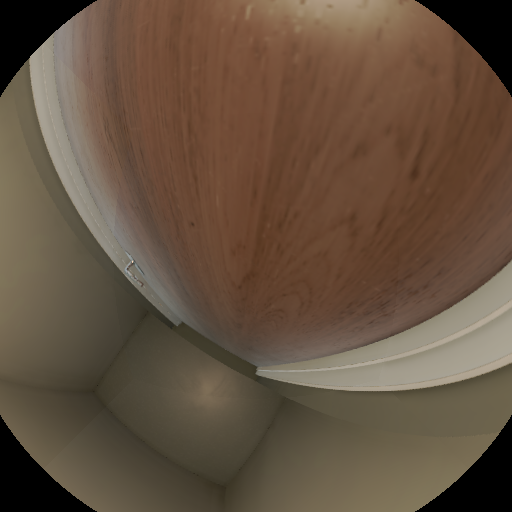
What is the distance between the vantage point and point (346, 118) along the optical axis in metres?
0.06

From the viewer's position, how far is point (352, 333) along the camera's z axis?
206mm

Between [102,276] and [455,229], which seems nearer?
[455,229]

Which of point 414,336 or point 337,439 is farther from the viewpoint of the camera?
point 337,439

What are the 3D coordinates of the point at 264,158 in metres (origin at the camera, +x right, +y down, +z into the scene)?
(0.005, -0.062, 0.104)

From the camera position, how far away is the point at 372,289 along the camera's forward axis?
0.14 metres

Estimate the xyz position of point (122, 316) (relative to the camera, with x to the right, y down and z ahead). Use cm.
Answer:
(-107.1, 48.5, 112.6)

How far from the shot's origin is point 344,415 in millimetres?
187

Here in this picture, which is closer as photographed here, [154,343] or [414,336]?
[414,336]

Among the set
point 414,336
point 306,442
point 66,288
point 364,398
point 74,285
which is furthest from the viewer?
point 74,285

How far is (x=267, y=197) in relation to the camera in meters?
0.13

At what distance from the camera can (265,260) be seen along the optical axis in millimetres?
183

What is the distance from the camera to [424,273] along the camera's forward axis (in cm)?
9.5

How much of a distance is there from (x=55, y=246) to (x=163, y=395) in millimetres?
1336

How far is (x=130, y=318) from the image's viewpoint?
1.23 metres

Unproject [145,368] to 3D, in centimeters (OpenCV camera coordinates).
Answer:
(-95.2, 96.9, 115.0)

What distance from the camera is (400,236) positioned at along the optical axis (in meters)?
0.09

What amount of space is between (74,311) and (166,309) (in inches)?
26.00

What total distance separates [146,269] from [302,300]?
1.941ft

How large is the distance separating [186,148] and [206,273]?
20.3 centimetres

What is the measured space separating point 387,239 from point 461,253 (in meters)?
0.06

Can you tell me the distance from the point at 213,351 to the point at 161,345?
1.543 ft

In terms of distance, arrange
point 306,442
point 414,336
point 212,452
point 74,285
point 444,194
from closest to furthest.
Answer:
1. point 444,194
2. point 414,336
3. point 306,442
4. point 74,285
5. point 212,452
